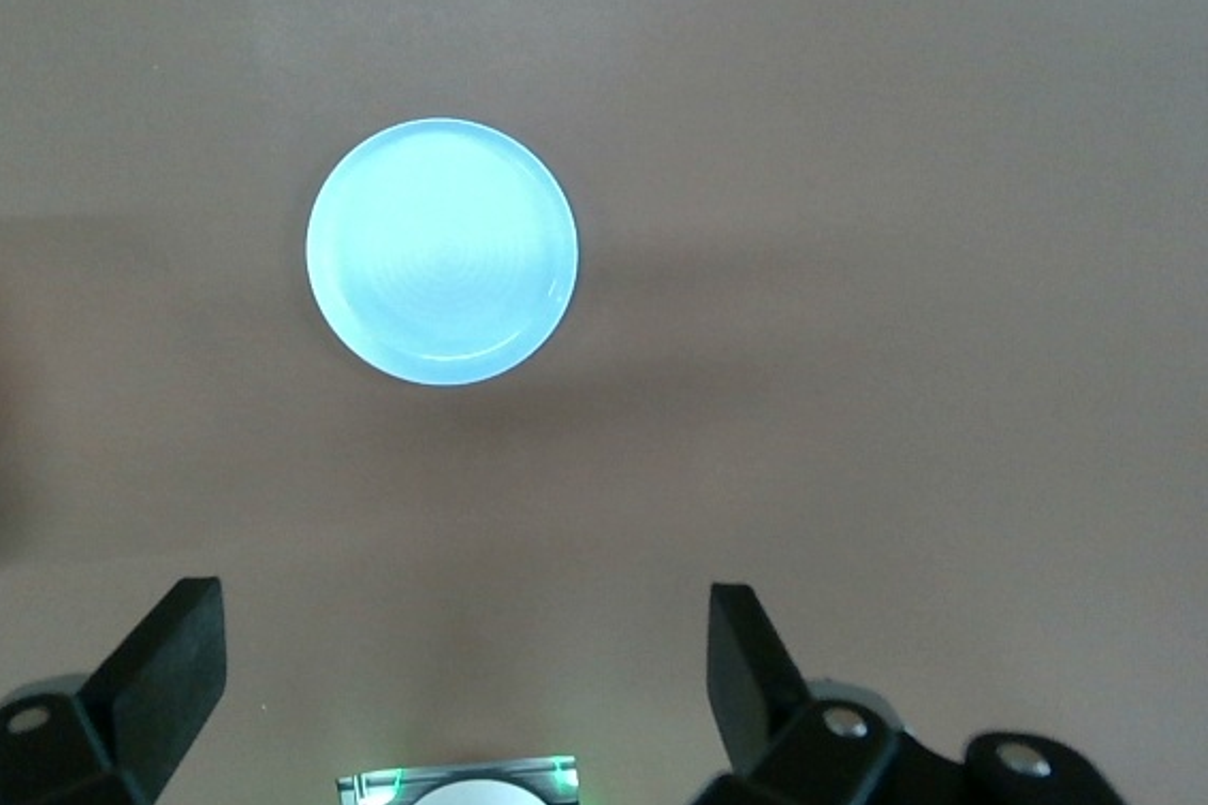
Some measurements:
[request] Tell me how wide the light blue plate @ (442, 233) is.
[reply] Close to 18.4 cm.
